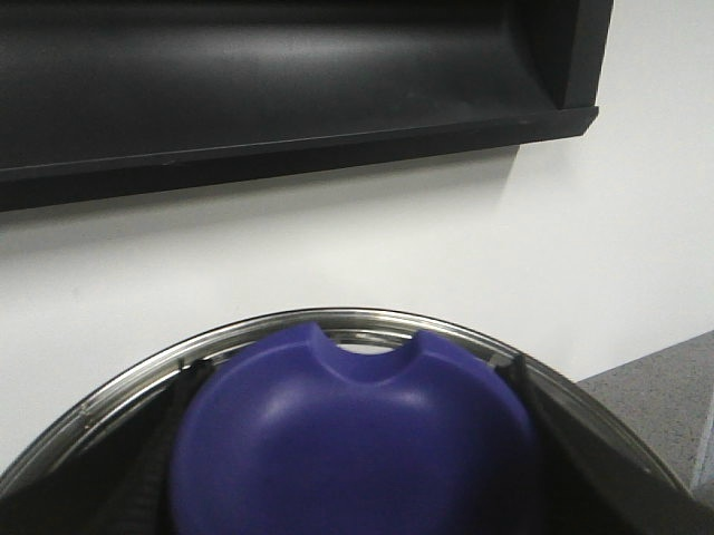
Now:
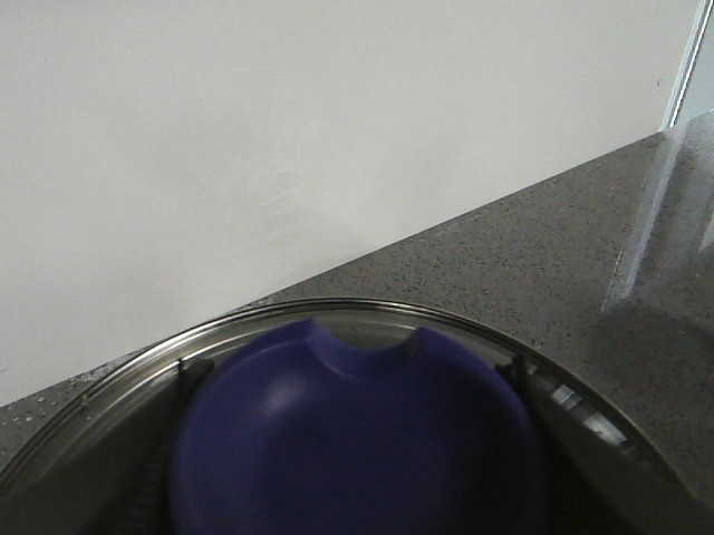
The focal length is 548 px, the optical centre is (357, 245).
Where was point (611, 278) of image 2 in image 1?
[687, 466]
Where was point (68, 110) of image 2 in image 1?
hidden
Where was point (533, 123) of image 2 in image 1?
[611, 323]
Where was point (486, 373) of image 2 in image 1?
on the gripper
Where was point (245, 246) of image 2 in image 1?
hidden
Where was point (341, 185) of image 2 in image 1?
hidden
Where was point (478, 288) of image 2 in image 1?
hidden
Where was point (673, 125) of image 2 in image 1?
out of view
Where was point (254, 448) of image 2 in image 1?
on the gripper
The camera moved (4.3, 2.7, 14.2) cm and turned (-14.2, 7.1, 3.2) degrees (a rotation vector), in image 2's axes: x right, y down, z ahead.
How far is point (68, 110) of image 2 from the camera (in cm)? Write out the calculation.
Match in image 1: hidden, so can't triangulate
Depth by eye ~ 28.1 cm
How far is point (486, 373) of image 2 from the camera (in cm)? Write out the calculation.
Match in image 1: it moves with the camera, so can't triangulate
Depth by eye ~ 8.8 cm
